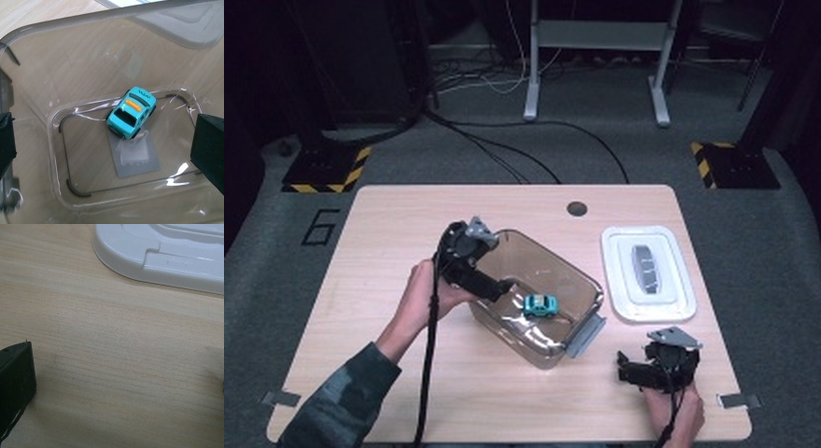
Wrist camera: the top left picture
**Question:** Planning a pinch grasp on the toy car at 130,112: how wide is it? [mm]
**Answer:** 37 mm.

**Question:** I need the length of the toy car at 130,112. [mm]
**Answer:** 63 mm.

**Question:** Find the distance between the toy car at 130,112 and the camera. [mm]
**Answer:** 234 mm.

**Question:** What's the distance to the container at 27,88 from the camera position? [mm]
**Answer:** 198 mm.

